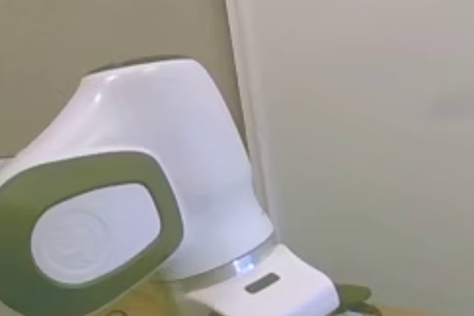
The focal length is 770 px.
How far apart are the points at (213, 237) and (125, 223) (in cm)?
6.4
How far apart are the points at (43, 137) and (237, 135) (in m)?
0.113
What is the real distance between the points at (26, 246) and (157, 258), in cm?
7.0
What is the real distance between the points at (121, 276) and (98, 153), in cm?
6.8
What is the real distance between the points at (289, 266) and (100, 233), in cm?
12.0
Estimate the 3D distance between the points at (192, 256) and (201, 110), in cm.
8.7
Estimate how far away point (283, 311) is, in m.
0.428
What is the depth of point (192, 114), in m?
0.448
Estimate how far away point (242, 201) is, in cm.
46.9
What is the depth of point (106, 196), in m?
0.405
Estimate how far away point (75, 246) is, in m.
0.399
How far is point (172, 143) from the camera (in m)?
0.442
